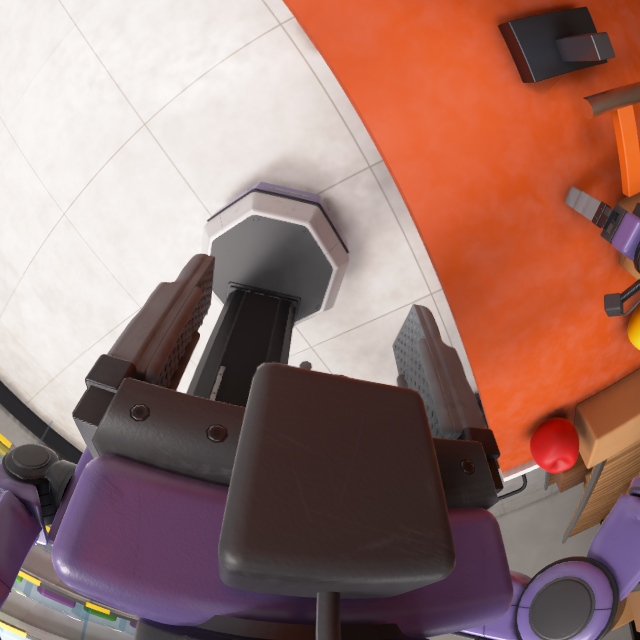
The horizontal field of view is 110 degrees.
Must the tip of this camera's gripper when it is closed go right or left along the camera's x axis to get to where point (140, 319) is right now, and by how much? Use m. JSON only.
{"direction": "left", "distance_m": 0.054}

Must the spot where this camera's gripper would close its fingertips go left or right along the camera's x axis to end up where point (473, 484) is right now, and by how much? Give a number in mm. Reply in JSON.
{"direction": "right", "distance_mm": 42}

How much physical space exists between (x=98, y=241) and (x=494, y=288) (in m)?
1.508

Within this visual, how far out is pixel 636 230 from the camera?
9.72 inches

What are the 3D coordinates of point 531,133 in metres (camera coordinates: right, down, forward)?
(0.270, -0.238, 0.317)

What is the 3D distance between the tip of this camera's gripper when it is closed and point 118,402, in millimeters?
107

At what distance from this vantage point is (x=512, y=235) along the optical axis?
0.403m

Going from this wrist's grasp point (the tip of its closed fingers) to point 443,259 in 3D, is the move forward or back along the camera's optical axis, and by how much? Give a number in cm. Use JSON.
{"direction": "forward", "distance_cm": 27.3}

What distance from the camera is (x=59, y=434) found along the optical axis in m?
2.286

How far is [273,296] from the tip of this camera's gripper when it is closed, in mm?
932

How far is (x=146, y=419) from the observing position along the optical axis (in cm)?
6.2

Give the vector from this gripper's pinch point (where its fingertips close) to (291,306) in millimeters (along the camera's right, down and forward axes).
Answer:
(-88, -36, 914)

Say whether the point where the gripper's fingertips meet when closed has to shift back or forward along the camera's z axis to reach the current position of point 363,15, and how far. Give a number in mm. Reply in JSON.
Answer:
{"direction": "forward", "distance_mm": 96}

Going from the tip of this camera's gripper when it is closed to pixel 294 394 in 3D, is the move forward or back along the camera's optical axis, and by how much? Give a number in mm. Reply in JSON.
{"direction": "back", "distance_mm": 107}

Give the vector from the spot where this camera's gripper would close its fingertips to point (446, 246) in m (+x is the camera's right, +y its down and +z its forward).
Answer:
(0.176, -0.092, 0.262)

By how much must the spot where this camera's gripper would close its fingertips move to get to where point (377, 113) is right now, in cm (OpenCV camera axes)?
(7.0, -22.8, 16.7)

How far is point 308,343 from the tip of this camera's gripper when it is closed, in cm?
138.5

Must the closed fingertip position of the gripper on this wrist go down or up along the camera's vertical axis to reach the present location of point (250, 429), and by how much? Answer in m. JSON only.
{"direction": "down", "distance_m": 0.023}

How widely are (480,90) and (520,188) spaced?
141mm

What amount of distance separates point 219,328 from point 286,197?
1.459ft
